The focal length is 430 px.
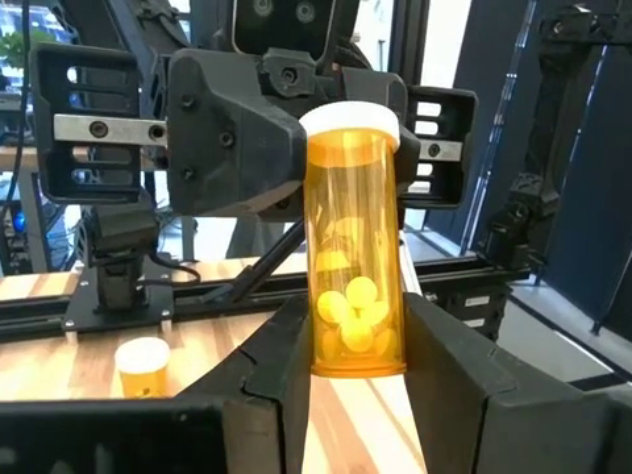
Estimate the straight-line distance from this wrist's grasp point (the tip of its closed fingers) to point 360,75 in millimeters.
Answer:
104

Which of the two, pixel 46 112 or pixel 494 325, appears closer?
pixel 46 112

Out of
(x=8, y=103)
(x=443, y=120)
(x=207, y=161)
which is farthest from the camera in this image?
(x=8, y=103)

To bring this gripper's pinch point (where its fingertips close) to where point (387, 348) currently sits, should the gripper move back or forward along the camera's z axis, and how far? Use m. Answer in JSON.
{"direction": "back", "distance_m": 0.019}

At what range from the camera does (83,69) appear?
16.1cm

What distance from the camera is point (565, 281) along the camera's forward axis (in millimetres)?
2429

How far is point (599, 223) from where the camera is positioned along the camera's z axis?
2.193 m

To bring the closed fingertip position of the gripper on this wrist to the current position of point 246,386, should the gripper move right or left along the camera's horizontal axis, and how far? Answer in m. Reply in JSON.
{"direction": "left", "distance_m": 0.019}

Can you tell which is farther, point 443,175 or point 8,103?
point 8,103

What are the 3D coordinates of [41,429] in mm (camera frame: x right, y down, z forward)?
(-23, 16, 36)

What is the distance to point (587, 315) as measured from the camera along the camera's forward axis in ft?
7.498

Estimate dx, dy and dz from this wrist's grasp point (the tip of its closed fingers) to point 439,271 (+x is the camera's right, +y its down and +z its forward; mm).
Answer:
(196, 38, 605)

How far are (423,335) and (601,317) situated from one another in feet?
8.524

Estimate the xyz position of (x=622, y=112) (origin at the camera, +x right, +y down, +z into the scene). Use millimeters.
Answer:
(1485, -603, 2066)

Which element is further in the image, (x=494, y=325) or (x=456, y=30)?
(x=456, y=30)

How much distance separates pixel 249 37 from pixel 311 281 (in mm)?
136

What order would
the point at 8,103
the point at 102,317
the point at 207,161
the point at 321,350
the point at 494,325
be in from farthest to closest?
the point at 8,103 > the point at 494,325 > the point at 102,317 > the point at 207,161 > the point at 321,350

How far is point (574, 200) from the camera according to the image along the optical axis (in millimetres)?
2344

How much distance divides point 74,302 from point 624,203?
237.1cm

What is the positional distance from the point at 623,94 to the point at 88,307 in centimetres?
246.5

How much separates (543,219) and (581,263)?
1968 millimetres

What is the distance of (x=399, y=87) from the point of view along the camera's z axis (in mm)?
176

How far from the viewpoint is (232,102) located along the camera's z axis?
0.125m

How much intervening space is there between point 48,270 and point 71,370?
4.741 ft

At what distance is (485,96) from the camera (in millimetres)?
2897

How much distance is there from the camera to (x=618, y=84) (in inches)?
82.11

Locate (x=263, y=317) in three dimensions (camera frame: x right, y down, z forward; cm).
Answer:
(-7.0, 10.9, 57.2)
